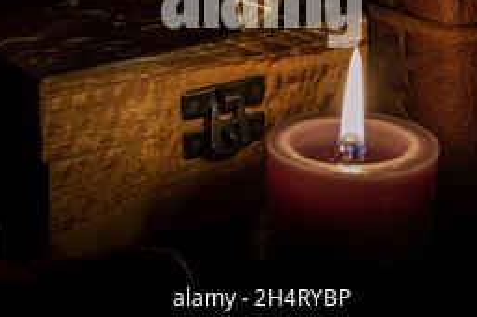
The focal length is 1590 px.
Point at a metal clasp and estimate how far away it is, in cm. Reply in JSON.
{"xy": [223, 117], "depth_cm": 69.5}
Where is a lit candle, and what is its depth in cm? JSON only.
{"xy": [351, 184], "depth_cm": 60.0}
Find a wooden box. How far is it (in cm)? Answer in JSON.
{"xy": [110, 112], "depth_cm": 66.2}
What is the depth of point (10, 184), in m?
0.699
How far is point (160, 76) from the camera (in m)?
0.670
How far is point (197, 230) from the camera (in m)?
0.708
